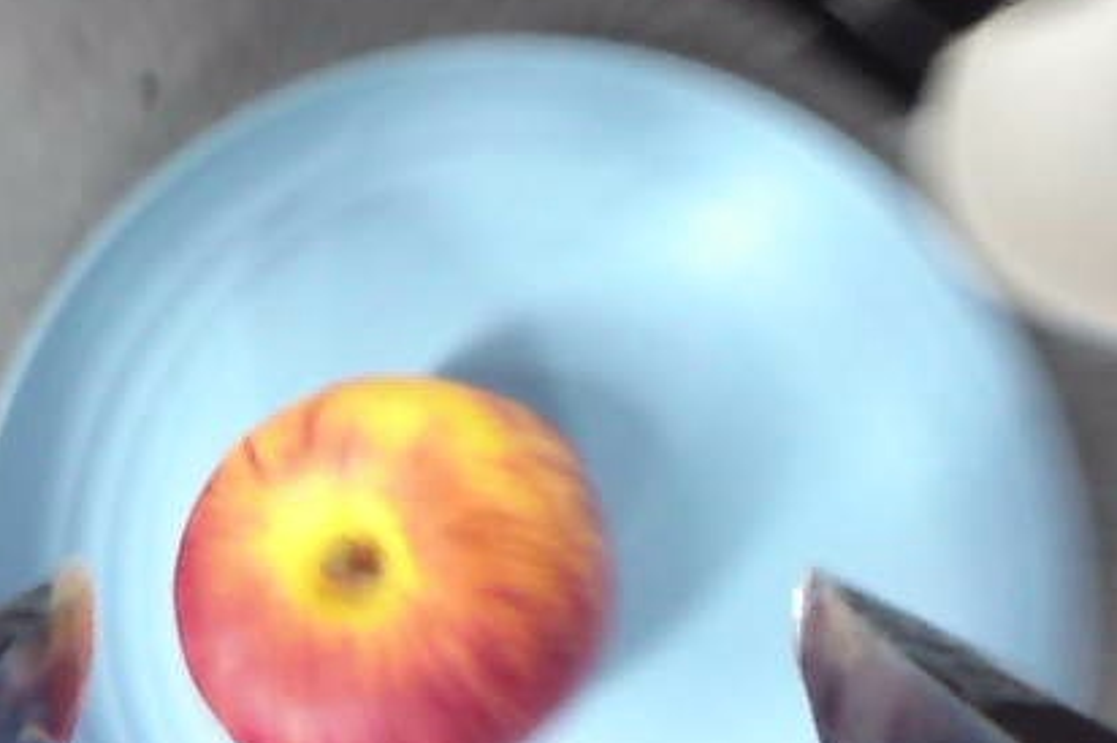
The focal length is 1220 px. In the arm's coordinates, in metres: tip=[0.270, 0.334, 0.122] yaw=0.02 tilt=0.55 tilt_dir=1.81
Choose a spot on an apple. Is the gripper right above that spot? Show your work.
Apple: at (389, 576)
Going straight down, the gripper lands at: (486, 596)
Gap right in the image ~ -0.015 m
Gap up in the image ~ 0.003 m
Image right, in the arm's axes = (cos(yaw), sin(yaw)) = (cos(0.02), sin(0.02)) = (1.000, 0.020)
Image up, in the arm's axes = (-sin(yaw), cos(yaw)) = (-0.020, 1.000)
Move = gap right * image right + gap up * image up = -0.015 * (1.000, 0.020) + 0.003 * (-0.020, 1.000) = (-0.015, 0.003) m
Target = tip + move = (0.270, 0.334) + (-0.015, 0.003) = (0.255, 0.337) m
Distance to move = sqrt((-0.015)**2 + 0.003**2) = 0.015 m
Lined up (within 0.02 m)? 0.015 < 0.02, so yes
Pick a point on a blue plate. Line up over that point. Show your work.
Blue plate: at (782, 345)
Going straight down, the gripper lands at: (486, 596)
Gap right in the image ~ 0.051 m
Gap up in the image ~ 0.047 m
Image right, in the arm's axes = (cos(yaw), sin(yaw)) = (cos(0.02), sin(0.02)) = (1.000, 0.020)
Image up, in the arm's axes = (-sin(yaw), cos(yaw)) = (-0.020, 1.000)
Move = gap right * image right + gap up * image up = 0.051 * (1.000, 0.020) + 0.047 * (-0.020, 1.000) = (0.050, 0.048) m
Target = tip + move = (0.270, 0.334) + (0.050, 0.048) = (0.320, 0.382) m
Distance to move = sqrt(0.050**2 + 0.048**2) = 0.069 m
Already lined up (within 0.02 m)? 0.069 >= 0.02, so no
